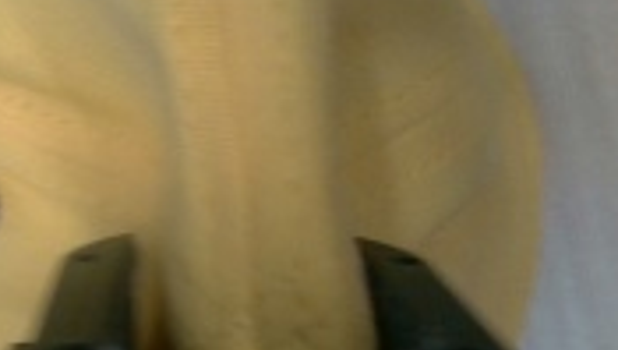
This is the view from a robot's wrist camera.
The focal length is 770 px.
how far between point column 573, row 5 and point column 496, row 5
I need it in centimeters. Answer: roughly 2.0 cm
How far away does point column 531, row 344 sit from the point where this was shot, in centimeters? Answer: roughly 22.3 cm
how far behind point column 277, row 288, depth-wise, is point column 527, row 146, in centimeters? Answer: roughly 13.8 cm
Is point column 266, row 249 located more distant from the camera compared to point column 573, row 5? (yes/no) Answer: no
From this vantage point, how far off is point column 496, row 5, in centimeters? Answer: roughly 21.9 cm
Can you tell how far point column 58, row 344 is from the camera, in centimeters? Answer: roughly 7.1 cm
